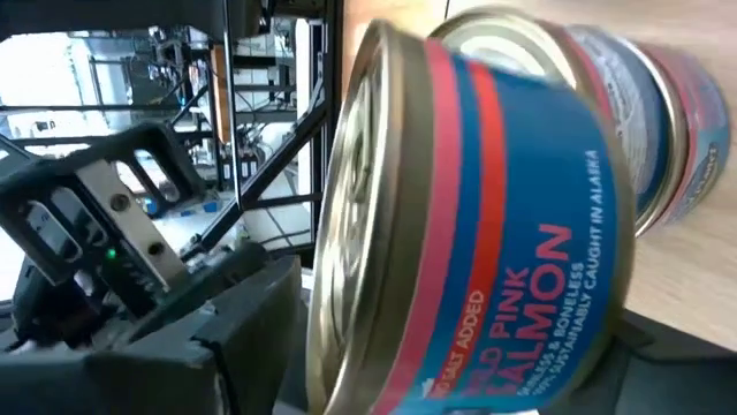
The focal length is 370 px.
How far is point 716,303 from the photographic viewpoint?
139 mm

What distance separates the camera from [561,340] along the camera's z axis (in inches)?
2.49

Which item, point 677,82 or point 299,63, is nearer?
point 677,82

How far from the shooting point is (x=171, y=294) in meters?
0.129

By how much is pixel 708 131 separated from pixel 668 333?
0.325 ft

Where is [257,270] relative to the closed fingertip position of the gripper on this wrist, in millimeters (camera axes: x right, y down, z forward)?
(-54, 5, 36)

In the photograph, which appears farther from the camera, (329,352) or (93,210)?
(93,210)

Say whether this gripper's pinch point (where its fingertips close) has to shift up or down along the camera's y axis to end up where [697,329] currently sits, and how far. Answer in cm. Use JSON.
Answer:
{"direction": "down", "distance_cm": 2.8}

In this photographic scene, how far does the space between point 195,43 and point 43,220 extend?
6.433ft

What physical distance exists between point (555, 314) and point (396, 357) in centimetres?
2.7

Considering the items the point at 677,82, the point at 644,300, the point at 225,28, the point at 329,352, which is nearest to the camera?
the point at 329,352

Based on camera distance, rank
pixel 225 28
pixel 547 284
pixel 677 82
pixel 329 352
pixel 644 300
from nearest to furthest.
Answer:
pixel 547 284, pixel 329 352, pixel 677 82, pixel 644 300, pixel 225 28

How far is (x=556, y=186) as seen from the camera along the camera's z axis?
6.0 cm

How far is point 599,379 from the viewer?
0.229 feet

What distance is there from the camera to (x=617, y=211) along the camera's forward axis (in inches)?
2.43

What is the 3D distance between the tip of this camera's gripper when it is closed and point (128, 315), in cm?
10.4

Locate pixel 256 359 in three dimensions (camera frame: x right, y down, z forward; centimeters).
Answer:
(-2.1, 2.8, 7.1)

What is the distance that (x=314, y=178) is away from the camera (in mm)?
591

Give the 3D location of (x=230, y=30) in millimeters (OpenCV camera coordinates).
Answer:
(-154, -199, 418)

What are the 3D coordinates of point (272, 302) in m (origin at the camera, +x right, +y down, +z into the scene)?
(-0.020, 0.019, 0.078)

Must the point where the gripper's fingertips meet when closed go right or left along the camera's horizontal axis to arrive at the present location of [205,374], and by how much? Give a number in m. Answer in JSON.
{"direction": "left", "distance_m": 0.034}

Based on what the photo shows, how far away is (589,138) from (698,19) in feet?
0.385

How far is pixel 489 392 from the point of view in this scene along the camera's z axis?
0.068 meters

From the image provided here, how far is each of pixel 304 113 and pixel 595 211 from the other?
522mm

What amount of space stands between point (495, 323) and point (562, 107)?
0.040 meters

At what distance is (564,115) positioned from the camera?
0.219 ft
